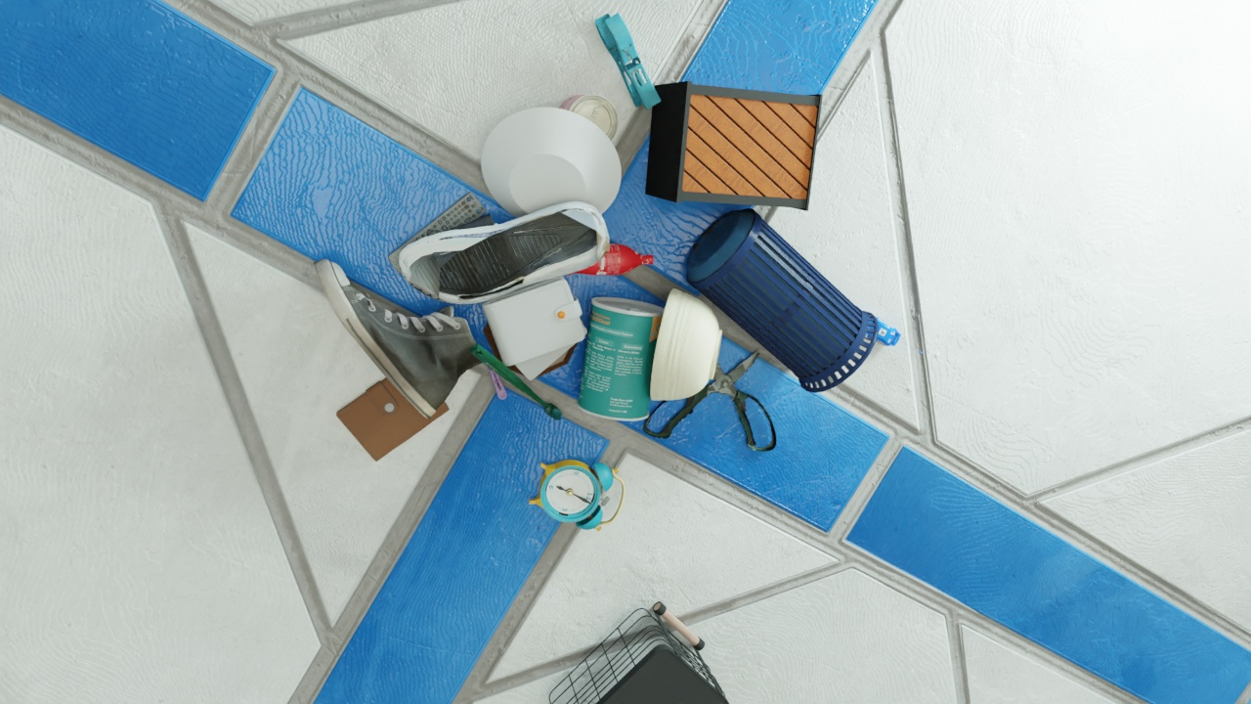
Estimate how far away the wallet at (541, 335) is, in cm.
116.3
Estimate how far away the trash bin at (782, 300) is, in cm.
121.0
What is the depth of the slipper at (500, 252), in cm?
112.4
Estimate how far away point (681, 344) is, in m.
1.142
